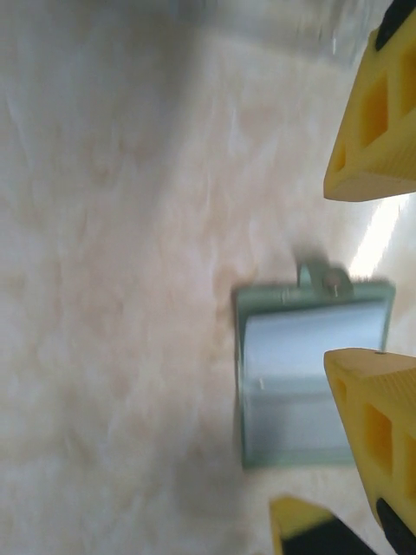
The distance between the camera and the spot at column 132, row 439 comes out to 28 cm.
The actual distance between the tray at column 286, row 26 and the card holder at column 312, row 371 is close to 21 cm.
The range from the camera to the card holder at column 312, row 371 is 24 cm.
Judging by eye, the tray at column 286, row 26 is 17 cm from the camera.
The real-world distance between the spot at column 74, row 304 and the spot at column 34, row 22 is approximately 16 cm.
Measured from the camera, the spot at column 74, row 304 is 24 cm away.
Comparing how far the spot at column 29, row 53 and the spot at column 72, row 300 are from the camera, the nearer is the spot at column 29, row 53.
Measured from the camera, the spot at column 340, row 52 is 18 cm away.
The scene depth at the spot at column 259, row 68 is 18 cm.
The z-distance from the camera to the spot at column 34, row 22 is 18 cm.
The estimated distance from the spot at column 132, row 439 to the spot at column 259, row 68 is 28 cm.
